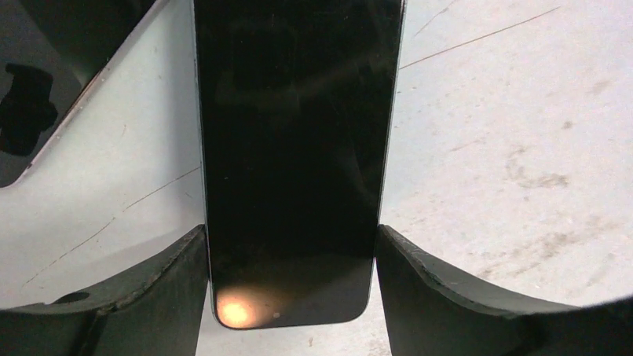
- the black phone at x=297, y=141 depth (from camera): 117 mm
